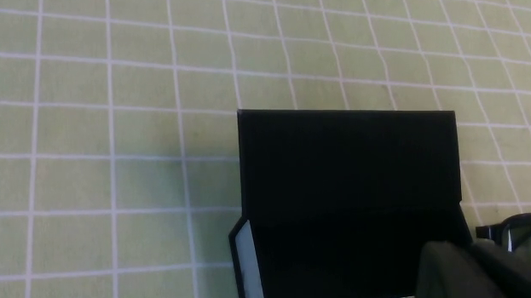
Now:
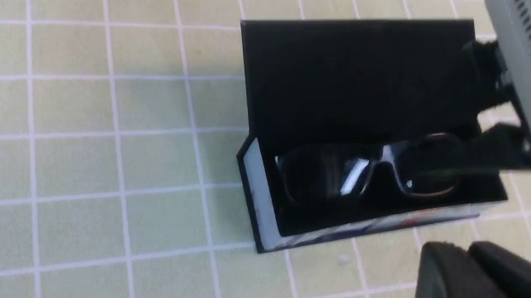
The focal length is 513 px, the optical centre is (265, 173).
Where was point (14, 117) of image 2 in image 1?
[16, 194]
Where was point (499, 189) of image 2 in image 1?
hidden
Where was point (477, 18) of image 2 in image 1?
[458, 108]
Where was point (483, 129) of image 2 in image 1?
[466, 214]
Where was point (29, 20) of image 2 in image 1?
[36, 102]
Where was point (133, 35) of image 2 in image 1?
[135, 118]
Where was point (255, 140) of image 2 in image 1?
[247, 221]
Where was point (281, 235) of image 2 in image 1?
out of view
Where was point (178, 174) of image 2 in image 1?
[170, 252]
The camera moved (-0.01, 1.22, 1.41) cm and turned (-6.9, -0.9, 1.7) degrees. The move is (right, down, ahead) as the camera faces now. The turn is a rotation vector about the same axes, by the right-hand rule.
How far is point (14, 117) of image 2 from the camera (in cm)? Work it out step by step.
Match in image 1: (16, 194)
Lens distortion: small
Without the rotation = (16, 194) rotated by (6.9, 0.9, -1.7) degrees = (25, 139)
Shift in y = 139 − 117 = 22 px
Pixels from centre = 139 − 173 = -34 px
Depth = (focal length × move down − pixels from centre × move ahead) ÷ shift = (513 × 1.22 − (-34) × 1.41) ÷ 22 = (625.86 − (-47.94)) ÷ 22 = 673.8 ÷ 22 = 30.6 cm
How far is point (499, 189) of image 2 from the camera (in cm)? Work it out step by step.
Match in image 1: hidden, so can't triangulate
Estimated depth ≈ 33.9 cm
